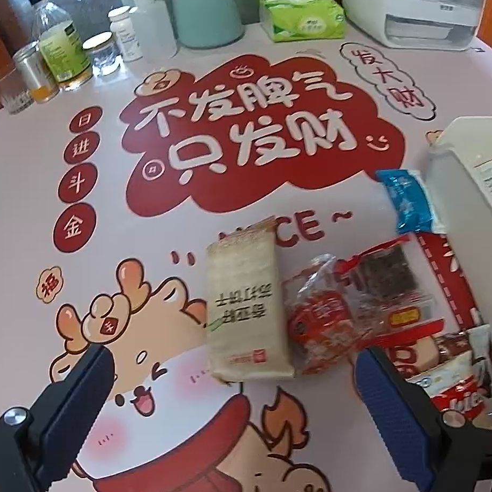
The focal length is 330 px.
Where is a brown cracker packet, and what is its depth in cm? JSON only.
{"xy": [246, 331], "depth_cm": 23.1}
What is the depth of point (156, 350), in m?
0.25
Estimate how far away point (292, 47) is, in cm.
44.9
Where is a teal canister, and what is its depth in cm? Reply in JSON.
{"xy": [207, 17], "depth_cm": 41.8}
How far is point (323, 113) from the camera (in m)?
0.36
